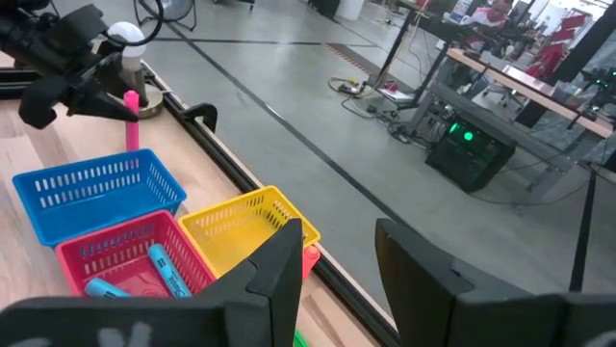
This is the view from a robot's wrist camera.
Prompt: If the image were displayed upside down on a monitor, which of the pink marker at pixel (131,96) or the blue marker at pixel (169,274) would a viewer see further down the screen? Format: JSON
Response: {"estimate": "the pink marker"}

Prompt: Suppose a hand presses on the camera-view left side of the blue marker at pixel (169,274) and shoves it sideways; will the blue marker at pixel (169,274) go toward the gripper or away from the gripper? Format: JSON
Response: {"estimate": "toward the gripper"}

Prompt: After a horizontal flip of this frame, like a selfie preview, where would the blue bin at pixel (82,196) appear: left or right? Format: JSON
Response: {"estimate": "right"}

